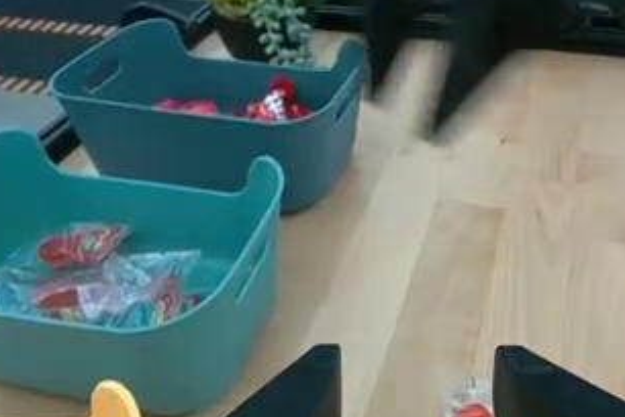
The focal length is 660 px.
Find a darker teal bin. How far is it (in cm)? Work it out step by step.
Location: (170, 148)
Edges: (60, 98), (354, 130)
Size in the image = sqrt((354 - 60)^2 + (130 - 98)^2) = 296 px
True size: about 19.6 cm
Depth = focal length * true size / size in the image = 660 * 19.6 / 296 = 43.7 cm
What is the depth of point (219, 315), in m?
0.30
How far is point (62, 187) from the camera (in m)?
0.42
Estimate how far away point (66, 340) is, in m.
0.28
